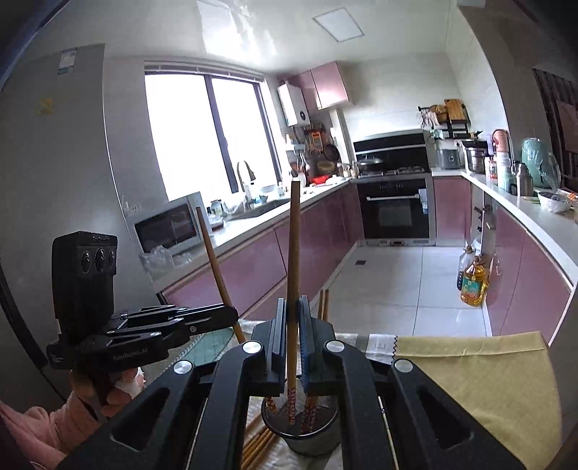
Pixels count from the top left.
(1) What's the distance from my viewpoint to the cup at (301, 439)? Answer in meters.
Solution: That's 0.162 m.
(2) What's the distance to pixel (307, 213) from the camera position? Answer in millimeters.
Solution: The camera is 1592 mm from pixel (307, 213).
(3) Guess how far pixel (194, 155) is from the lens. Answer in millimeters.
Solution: Pixel (194, 155) sits about 1539 mm away.
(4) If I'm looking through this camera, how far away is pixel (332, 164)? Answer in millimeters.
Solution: The depth is 2659 mm.
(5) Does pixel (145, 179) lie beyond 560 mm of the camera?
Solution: Yes
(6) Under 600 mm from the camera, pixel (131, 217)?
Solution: No
